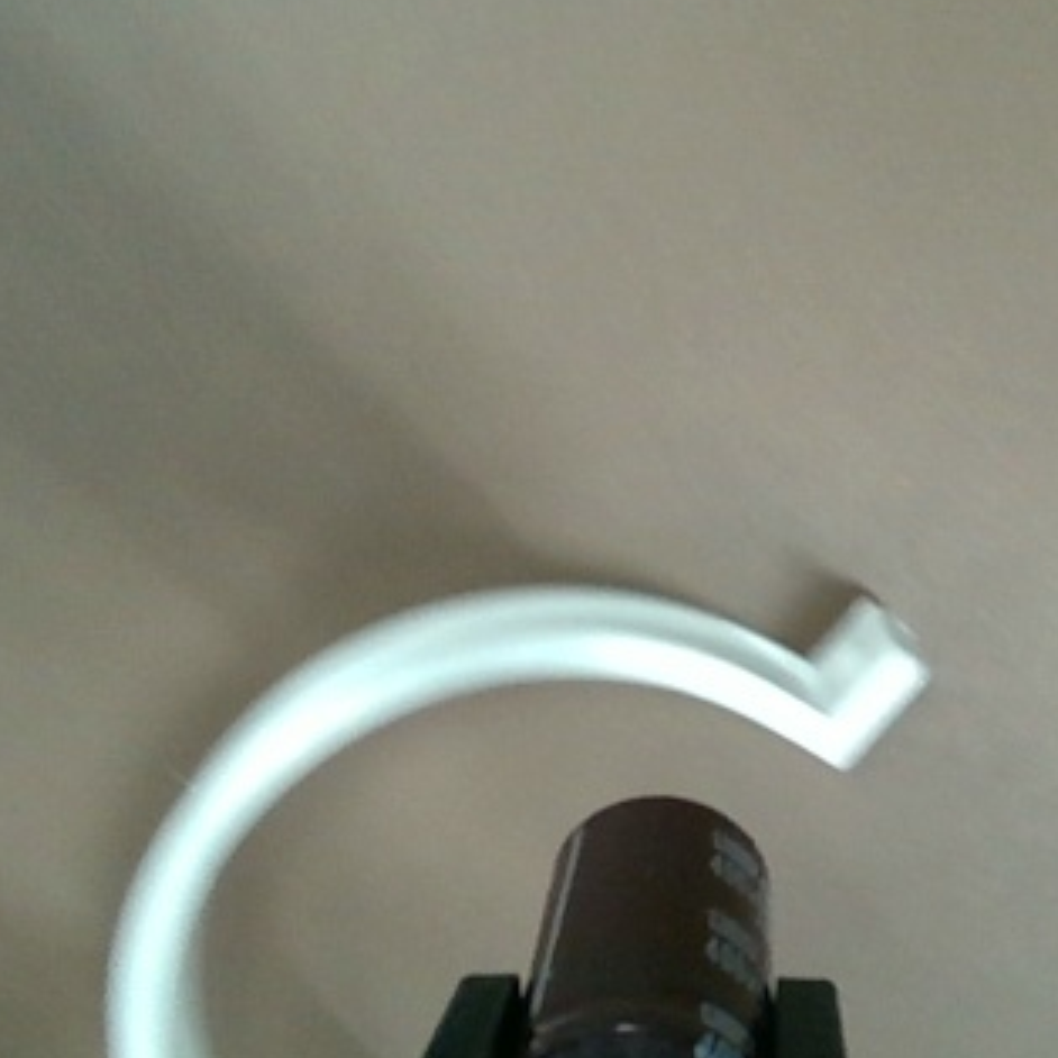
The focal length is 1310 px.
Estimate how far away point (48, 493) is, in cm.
22.7
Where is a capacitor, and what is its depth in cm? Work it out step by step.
Location: (641, 1002)
Endpoints: (526, 992), (765, 1033)
Size in the image = √((765 − 526)² + (1033 − 992)²) = 242 px
Real size ≈ 2.6 cm
Depth = focal length × real size ÷ size in the image = 1310 × 2.6 ÷ 242 = 14.1 cm
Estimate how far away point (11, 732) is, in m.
0.237
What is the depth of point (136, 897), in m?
0.249
